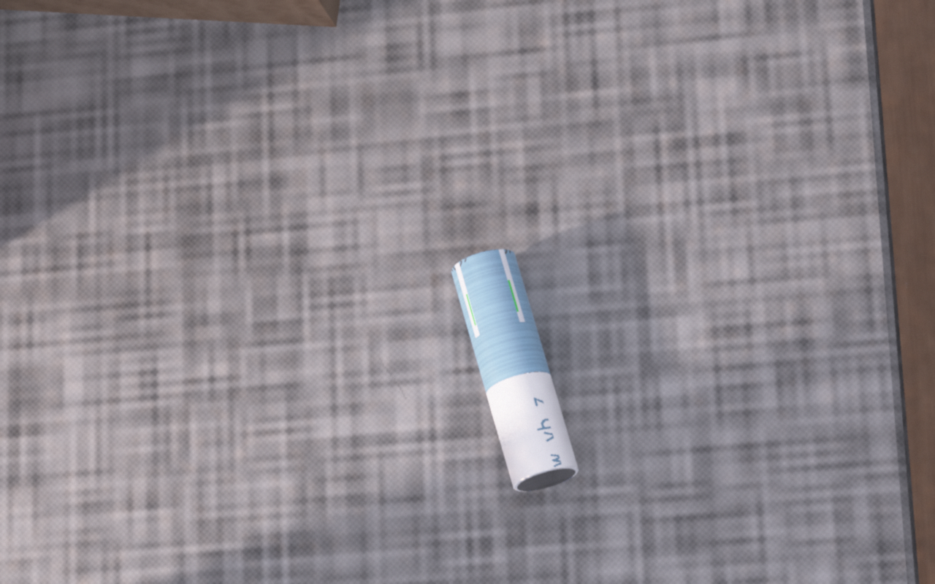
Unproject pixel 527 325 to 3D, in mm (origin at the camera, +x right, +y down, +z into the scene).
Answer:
(16, 9, 840)

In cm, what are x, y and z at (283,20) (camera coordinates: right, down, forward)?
(-5.3, -7.9, 89.2)

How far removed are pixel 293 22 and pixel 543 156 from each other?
86mm

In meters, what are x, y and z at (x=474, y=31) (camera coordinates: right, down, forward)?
(0.002, -0.075, 0.883)

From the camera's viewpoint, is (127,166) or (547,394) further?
(127,166)

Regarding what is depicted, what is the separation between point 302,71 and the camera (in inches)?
35.02

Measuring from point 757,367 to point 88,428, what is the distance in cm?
19.0

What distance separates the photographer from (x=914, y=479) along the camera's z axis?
1.523 metres

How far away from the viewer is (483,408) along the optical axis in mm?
851

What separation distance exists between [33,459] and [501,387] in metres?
0.140

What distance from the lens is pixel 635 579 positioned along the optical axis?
0.829 metres

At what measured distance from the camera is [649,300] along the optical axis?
0.850 m

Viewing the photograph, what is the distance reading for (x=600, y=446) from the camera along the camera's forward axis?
841mm

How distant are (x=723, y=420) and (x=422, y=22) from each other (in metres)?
0.148

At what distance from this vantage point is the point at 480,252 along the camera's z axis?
2.769ft

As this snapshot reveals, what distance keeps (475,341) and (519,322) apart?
13mm

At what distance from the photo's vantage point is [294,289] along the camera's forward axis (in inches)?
34.31

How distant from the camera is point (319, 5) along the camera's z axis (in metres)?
0.875

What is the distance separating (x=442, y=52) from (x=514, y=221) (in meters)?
0.056
